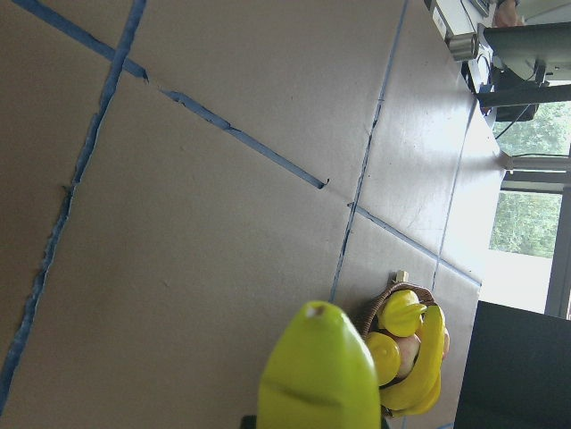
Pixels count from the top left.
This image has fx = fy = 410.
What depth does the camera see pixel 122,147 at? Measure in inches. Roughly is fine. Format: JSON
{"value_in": 13}
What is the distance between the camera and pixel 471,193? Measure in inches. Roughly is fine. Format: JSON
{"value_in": 42}
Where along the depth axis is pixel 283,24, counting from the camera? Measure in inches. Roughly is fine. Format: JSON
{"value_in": 18}
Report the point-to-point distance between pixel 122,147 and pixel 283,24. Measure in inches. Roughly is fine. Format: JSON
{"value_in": 10}
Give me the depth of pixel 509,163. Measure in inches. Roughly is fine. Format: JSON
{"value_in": 50}
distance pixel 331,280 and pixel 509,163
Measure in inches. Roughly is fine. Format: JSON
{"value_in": 37}
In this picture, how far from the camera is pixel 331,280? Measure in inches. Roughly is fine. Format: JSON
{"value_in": 24}
